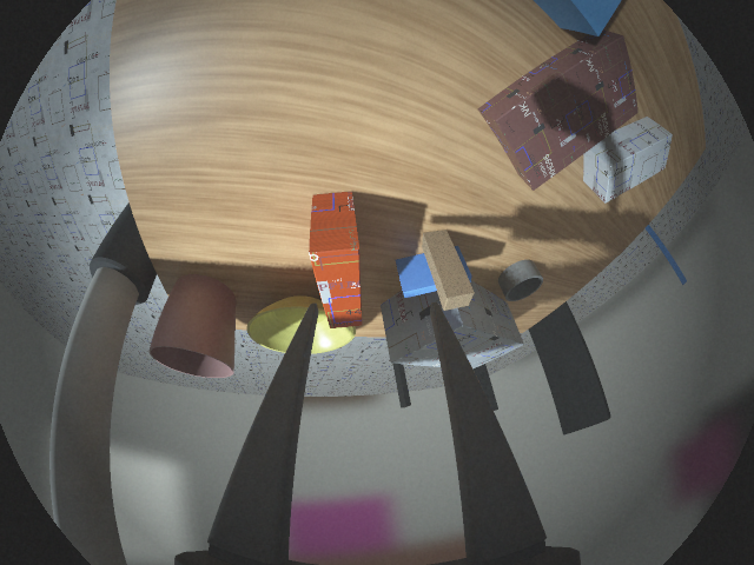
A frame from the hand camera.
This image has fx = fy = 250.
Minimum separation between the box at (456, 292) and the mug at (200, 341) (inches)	8.1
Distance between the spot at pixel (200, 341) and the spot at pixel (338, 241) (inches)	6.3
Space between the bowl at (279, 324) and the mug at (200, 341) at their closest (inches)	0.5
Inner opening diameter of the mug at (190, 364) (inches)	3.6
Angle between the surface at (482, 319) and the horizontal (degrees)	90
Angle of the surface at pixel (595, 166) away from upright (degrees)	0
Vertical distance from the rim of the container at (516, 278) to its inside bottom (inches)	0.9
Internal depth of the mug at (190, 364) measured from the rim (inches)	3.3
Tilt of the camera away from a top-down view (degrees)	55
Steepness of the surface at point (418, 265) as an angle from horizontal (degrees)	90
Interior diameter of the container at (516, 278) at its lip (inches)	2.1
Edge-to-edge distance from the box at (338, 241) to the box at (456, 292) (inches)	2.5
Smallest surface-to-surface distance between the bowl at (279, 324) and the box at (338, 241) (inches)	0.4
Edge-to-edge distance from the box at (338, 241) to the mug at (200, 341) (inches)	4.2
